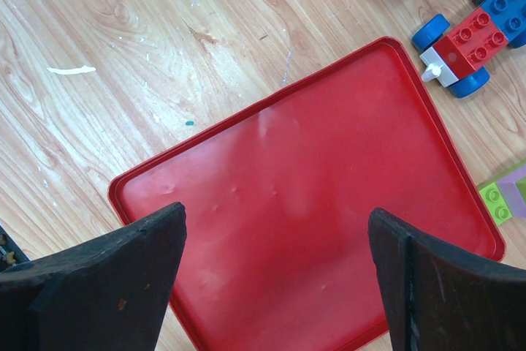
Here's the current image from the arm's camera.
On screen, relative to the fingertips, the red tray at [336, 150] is higher.
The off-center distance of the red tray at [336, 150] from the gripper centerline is 4.3 cm right.
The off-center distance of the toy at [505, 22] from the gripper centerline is 15.1 cm right.
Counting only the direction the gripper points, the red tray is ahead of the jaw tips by 8.9 cm.
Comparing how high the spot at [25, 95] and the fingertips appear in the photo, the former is higher.
